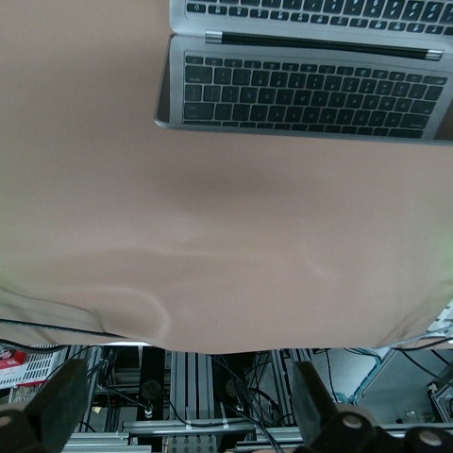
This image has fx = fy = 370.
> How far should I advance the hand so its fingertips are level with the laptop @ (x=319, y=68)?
21.9 centimetres
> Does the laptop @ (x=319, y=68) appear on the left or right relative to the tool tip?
right
